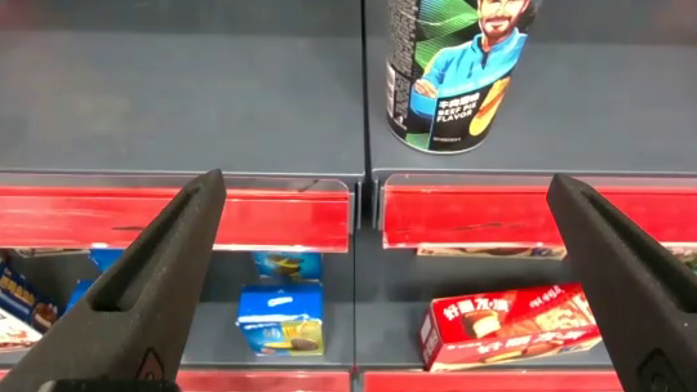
1. How far into the scene is the point at (239, 200), counting from the camera?
243 mm
2. Depth reading at the point at (424, 359)?
553 mm
3. The point at (427, 338) or the point at (464, 156), which one's closer?
the point at (464, 156)
4. How far off is the point at (382, 261) from whoever took this picture?
635 mm
5. Guess how far the point at (229, 339) is from the lens.
550 mm
6. Any idea how far the point at (629, 136) is from the point at (382, 261)?
419 mm
